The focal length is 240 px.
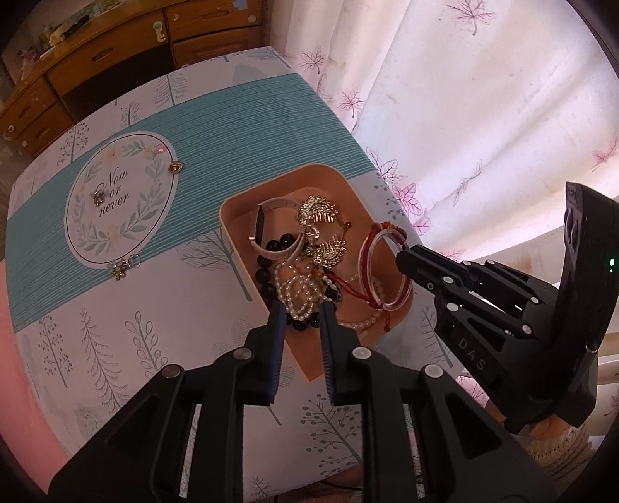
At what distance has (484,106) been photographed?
0.666 feet

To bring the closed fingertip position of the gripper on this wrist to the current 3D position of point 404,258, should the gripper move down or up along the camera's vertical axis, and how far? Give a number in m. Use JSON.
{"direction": "up", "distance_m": 0.024}

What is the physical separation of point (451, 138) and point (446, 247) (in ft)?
0.56

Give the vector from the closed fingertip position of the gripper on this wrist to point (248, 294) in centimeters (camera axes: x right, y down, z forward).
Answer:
(-5.5, 1.6, 9.8)

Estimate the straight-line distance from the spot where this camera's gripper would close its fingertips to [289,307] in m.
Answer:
0.09

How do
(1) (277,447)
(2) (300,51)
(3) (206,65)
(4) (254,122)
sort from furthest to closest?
1. (2) (300,51)
2. (3) (206,65)
3. (4) (254,122)
4. (1) (277,447)

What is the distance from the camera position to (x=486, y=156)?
0.25 meters

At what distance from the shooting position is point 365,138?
40.7 cm

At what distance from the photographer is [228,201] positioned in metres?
0.21

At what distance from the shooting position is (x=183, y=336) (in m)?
0.21

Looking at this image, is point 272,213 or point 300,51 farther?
point 300,51

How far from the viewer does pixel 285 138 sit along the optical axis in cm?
28.9

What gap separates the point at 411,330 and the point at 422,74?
33.3cm

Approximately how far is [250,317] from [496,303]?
217 mm

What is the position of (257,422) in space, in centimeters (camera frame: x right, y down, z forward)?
(-4.8, 18.5, 19.0)

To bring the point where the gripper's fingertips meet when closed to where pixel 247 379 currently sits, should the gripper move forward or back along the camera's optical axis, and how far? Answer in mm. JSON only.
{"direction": "back", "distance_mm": 63}

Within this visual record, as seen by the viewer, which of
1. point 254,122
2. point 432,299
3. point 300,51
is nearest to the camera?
point 432,299

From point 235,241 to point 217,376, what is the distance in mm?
183

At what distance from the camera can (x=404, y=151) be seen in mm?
368

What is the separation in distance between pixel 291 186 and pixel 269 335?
0.19 metres

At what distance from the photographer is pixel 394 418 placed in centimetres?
4.8

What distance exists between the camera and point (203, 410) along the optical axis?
0.05 m

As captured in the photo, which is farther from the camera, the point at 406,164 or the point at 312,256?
the point at 406,164

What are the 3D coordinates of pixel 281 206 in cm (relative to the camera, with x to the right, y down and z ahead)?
(-2.4, -4.0, 25.3)

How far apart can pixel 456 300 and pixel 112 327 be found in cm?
32.1

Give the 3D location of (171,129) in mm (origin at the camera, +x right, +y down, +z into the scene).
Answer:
(-187, -162, 272)

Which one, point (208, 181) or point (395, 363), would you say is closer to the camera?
point (395, 363)
